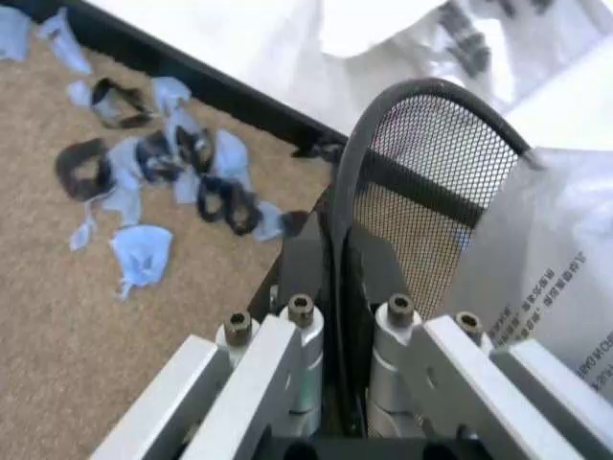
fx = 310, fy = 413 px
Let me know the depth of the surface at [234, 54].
Approx. 15.8 inches

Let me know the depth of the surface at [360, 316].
Approx. 3.7 inches

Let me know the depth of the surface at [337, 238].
Approx. 4.8 inches

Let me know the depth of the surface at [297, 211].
Approx. 18.9 inches

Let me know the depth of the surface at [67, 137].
Approx. 14.0 inches

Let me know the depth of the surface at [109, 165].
Approx. 14.5 inches

